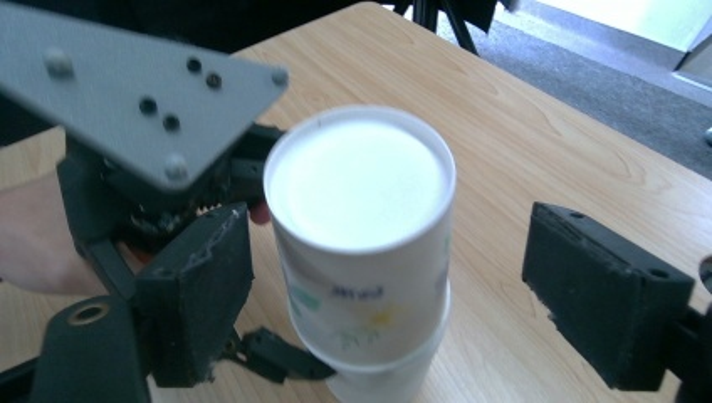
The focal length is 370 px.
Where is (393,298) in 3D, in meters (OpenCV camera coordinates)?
(0.012, 0.030, 0.113)

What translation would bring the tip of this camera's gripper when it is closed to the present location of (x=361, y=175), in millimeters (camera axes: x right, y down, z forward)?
(-7, -15, 3)

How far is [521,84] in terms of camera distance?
418 mm

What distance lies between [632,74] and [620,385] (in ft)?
5.720

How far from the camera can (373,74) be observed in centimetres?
44.9

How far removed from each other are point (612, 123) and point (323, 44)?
1.184 meters

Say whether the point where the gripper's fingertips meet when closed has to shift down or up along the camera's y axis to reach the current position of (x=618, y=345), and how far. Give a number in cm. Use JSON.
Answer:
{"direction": "down", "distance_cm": 2.0}

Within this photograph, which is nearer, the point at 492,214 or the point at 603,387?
the point at 603,387

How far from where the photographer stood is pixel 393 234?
10.1 cm

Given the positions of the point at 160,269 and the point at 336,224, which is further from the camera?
the point at 336,224

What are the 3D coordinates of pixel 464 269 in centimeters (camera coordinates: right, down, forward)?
(8.5, 5.3, 28.3)

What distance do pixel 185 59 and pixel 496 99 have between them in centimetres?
36.3

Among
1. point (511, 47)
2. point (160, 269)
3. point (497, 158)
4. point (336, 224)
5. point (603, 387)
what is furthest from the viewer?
point (511, 47)

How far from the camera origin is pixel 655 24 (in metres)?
1.348

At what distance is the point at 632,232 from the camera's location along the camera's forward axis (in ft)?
0.959

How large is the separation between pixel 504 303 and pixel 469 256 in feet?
0.142

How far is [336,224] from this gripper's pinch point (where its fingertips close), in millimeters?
16

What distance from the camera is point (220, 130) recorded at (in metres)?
0.117

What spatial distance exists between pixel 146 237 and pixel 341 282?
0.278 feet

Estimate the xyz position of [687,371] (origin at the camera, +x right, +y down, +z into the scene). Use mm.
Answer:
(56, 29, 61)

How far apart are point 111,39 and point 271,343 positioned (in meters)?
0.119

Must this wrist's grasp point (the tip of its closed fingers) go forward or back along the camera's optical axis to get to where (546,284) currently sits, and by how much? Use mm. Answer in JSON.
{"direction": "back", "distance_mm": 26}

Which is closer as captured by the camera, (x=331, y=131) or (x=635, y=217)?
(x=331, y=131)

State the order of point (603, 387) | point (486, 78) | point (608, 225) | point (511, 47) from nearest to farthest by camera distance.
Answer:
point (603, 387) < point (608, 225) < point (486, 78) < point (511, 47)

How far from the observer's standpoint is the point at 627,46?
4.686 feet

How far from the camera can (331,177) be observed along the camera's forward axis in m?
0.115

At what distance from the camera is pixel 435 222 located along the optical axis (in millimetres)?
103
